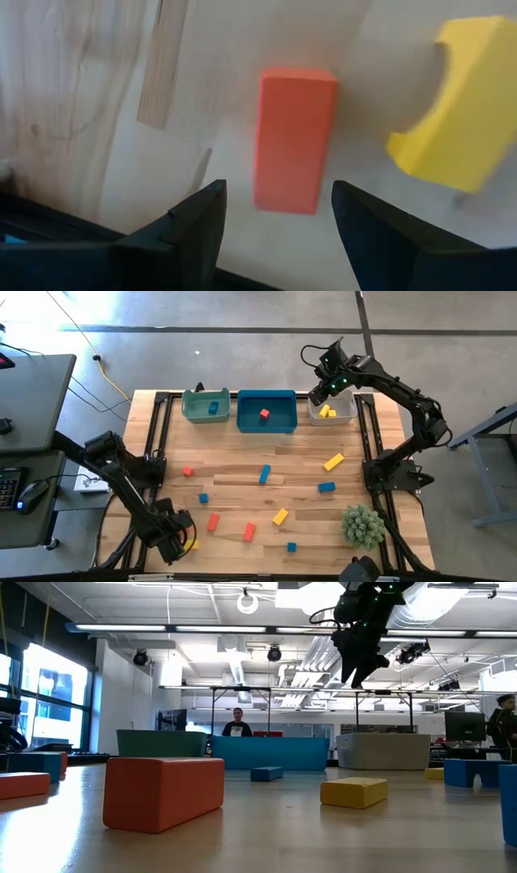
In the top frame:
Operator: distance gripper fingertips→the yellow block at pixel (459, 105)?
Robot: about 73 millimetres
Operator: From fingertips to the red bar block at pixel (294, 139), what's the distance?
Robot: about 23 millimetres
